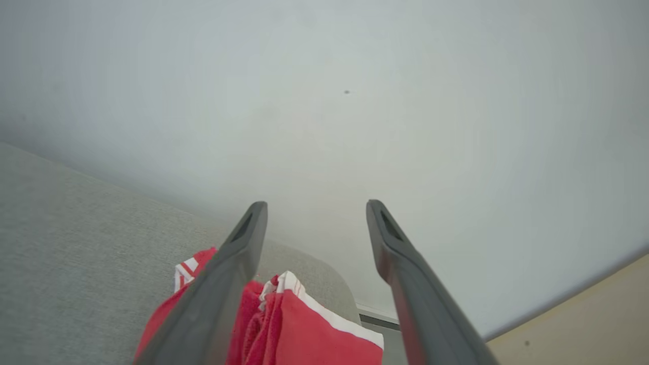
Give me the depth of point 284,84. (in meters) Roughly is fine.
Somewhere near 0.38 meters.
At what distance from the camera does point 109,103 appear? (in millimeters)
Point 109,103 sits about 359 millimeters away.
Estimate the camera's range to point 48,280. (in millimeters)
190 millimeters from the camera.
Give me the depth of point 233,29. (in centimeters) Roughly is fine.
Maybe 32 centimeters.
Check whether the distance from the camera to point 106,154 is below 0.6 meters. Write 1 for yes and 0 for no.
1
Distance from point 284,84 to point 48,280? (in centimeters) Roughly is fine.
About 34 centimeters apart.
